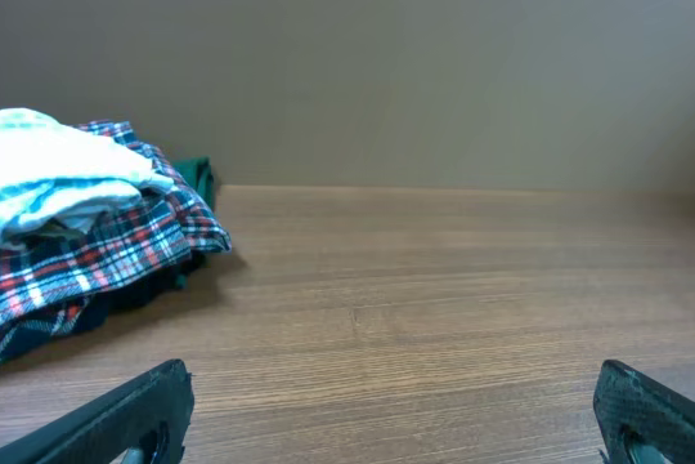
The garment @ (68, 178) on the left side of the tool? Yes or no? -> Yes.
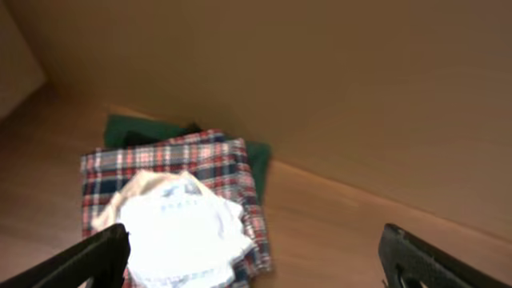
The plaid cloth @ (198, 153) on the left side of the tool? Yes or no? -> Yes.
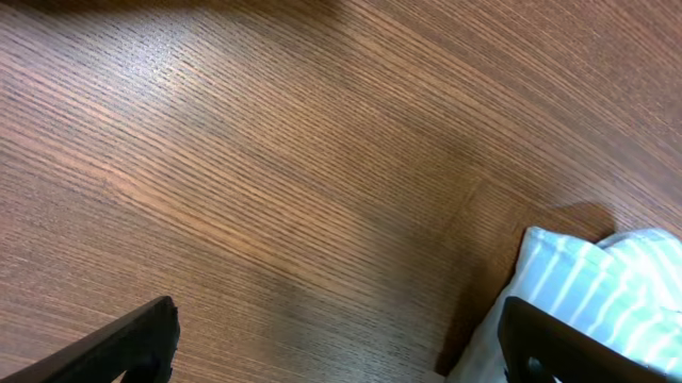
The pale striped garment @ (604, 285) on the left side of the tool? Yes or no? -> No.
